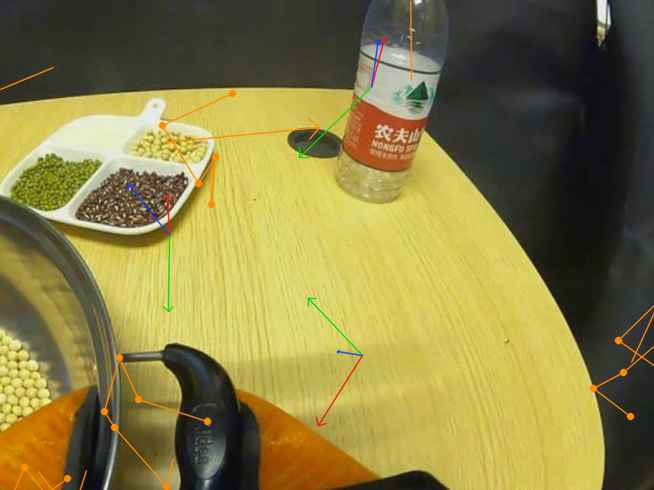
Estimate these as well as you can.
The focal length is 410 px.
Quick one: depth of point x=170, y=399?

That's 18.3 cm.

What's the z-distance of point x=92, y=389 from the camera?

I'd say 11.8 cm.

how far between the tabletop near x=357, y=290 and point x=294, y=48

About 38.4 cm apart.

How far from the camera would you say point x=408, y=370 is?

About 22.4 cm from the camera.

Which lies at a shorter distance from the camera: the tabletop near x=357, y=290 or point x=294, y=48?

The tabletop near x=357, y=290 is in front.

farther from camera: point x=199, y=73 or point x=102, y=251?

Point x=199, y=73 sits farther back.

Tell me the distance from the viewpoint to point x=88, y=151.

Around 30.0 cm.

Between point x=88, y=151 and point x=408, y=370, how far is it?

Around 31.8 cm.

